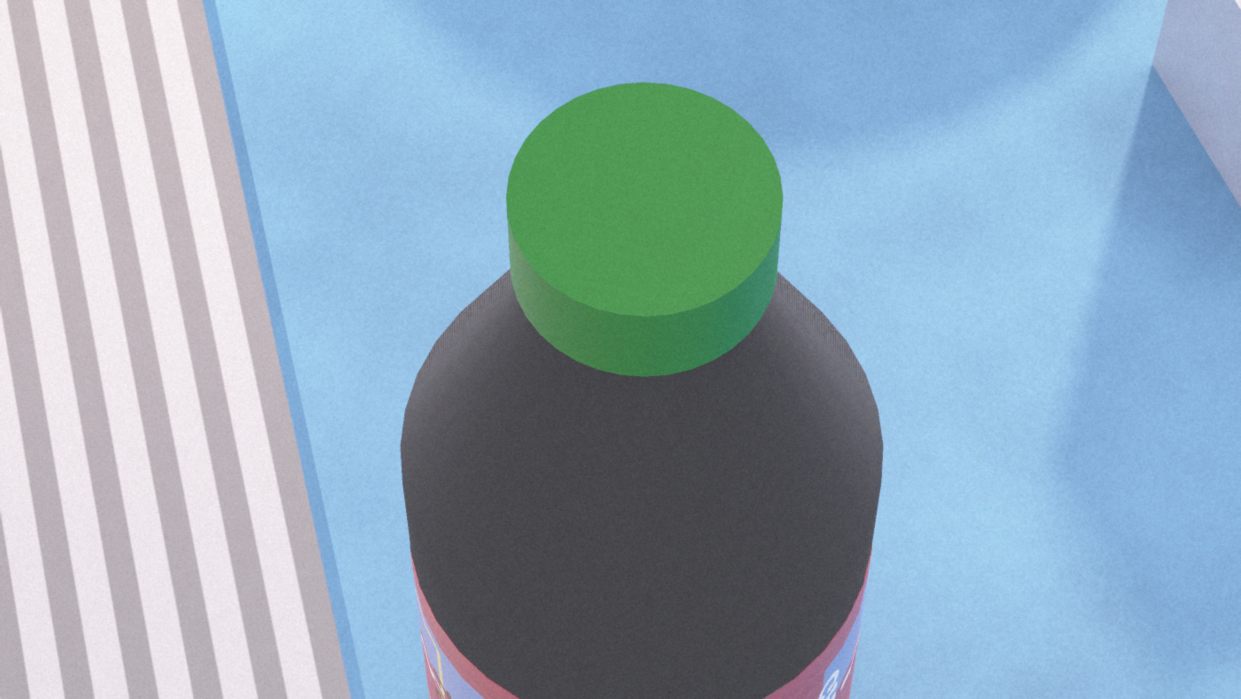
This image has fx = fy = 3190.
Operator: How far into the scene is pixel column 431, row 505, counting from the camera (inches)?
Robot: ~15.2 inches
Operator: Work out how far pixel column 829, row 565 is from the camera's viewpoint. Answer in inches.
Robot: ~15.1 inches
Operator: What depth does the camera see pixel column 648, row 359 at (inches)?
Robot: ~13.6 inches
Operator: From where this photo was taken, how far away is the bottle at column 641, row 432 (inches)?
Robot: ~14.1 inches
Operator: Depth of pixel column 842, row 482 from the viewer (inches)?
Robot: ~15.1 inches
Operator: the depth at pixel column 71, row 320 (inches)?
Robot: ~53.2 inches
